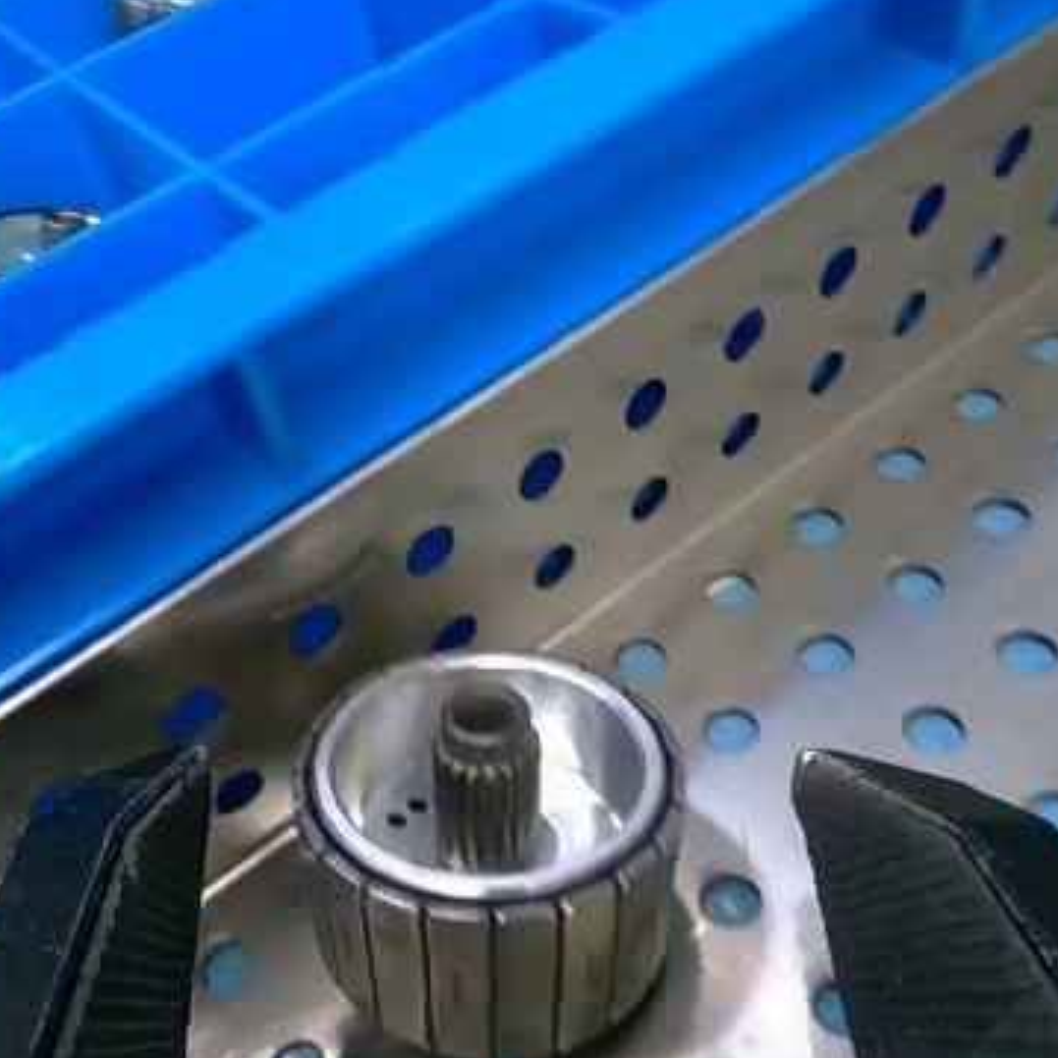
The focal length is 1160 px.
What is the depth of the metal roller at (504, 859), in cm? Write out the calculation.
Physical size ≈ 3.1 cm
Endpoints: (307, 859), (673, 859)
Size in pixels = 673 - 307 = 366 px
Depth = focal length * physical size / size in pixels = 1160 * 3.1 / 366 = 9.8 cm
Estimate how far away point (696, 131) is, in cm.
11.5
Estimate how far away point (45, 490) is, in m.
0.102
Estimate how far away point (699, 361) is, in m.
0.128
